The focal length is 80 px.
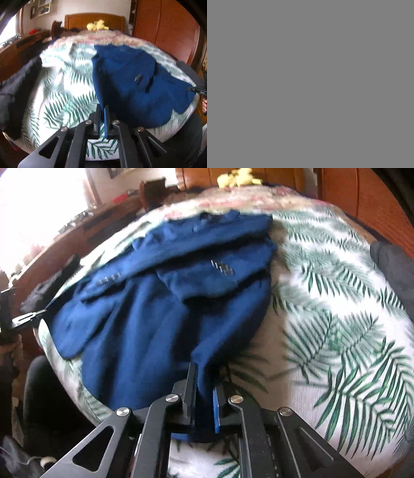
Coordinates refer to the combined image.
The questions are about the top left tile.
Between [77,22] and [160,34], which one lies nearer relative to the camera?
[160,34]

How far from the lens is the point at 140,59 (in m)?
0.40

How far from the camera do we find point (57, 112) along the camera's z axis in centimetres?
15.9

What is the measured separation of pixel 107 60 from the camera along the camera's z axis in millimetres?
370

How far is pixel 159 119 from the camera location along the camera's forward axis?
156 mm

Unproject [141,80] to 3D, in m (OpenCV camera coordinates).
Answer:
(0.135, -0.018, 0.252)

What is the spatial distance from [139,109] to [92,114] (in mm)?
141

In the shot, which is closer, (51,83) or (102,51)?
(51,83)

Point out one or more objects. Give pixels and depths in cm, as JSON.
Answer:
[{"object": "blue jacket", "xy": [135, 90], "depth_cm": 21.8}]

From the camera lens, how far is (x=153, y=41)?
0.98 metres

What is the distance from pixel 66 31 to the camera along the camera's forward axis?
1185 mm

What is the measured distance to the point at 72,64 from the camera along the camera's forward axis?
350mm

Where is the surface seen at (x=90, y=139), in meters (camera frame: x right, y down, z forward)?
(-0.022, 0.100, 0.122)

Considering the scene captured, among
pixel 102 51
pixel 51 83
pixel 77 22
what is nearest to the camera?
pixel 51 83

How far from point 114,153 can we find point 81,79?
0.740 feet

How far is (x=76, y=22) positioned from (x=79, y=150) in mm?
2025

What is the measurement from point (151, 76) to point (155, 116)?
0.554ft

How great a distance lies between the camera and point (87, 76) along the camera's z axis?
26.9 cm
